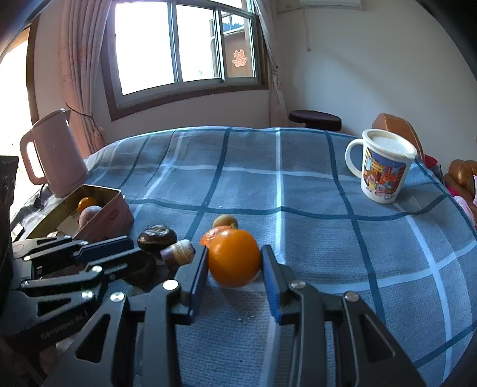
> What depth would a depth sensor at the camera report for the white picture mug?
18.4 centimetres
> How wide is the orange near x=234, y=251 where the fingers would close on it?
3.3 centimetres
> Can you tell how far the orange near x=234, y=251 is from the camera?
10.6 centimetres
